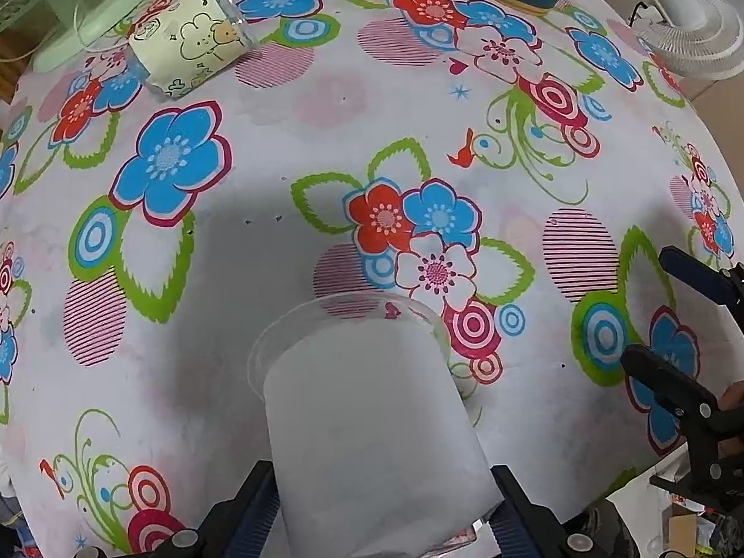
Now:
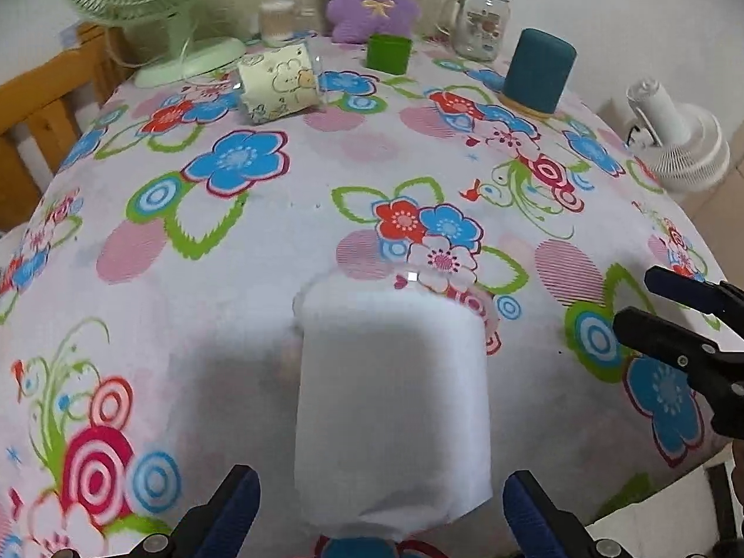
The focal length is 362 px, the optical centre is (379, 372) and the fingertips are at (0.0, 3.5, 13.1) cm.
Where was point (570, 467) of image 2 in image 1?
[562, 478]
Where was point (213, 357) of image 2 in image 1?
[224, 428]
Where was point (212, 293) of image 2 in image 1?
[197, 357]
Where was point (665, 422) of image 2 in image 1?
[661, 413]
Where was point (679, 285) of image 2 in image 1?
[693, 271]
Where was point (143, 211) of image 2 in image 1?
[87, 262]
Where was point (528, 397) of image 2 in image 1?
[527, 421]
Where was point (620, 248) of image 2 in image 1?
[639, 202]
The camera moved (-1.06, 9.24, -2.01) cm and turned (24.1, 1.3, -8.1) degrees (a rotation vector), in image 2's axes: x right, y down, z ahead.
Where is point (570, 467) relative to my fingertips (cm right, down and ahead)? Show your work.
Match in image 1: (562, 478)
Lens distortion: large, but it has little effect on this depth
With the camera's turn undone = (562, 478) rotated by (-24.1, -1.3, 8.1) degrees = (567, 712)
Parallax in y = 712 - 467 = 245 px
Pixels from centre = 712 - 372 = 340 px
Depth = (focal length * move down - pixels from centre * move ahead) / parallax = (362 * 9.24 - 340 * (-2.01)) / 245 = (3344.88 - (-683.4)) / 245 = 4028.28 / 245 = 16.4 cm
Right of the camera ≈ 9.9 cm
Down from the camera ≈ 4.9 cm
From the fingertips = (right, down, depth) - fingertips = (9.9, 4.9, 16.4) - (0.0, 3.5, 13.1) = (9.9, 1.4, 3.3) cm
If I closed now, would that point be between the fingertips? no
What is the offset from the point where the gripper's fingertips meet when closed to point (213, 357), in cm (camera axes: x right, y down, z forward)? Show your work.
Match in image 1: (224, 428)
Lens distortion: small
With the camera's turn undone = (224, 428) rotated by (-24.1, -1.3, 8.1) degrees = (169, 578)
Parallax in y = 578 - 357 = 221 px
Pixels from centre = 578 - 372 = 206 px
Depth = (focal length * move down - pixels from centre * move ahead) / parallax = (362 * 9.24 - 206 * (-2.01)) / 221 = (3344.88 - (-414.06)) / 221 = 3758.94 / 221 = 17.0 cm
Right of the camera ≈ -8.4 cm
Down from the camera ≈ -0.8 cm
From the fingertips = (right, down, depth) - fingertips = (-8.4, -0.8, 17.0) - (0.0, 3.5, 13.1) = (-8.4, -4.3, 3.9) cm
If I closed now, would that point be between the fingertips? no
